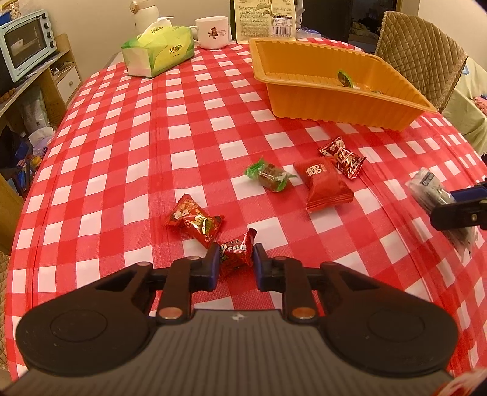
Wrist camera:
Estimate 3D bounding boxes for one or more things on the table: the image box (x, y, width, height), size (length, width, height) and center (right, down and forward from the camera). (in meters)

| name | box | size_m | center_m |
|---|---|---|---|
| red snack packet | [166, 194, 59, 55] | [0.042, 0.029, 0.018] | [-0.039, 0.019, 0.185] |
| red snack packet | [294, 157, 60, 55] | [0.057, 0.046, 0.025] | [0.074, -0.017, 0.206] |

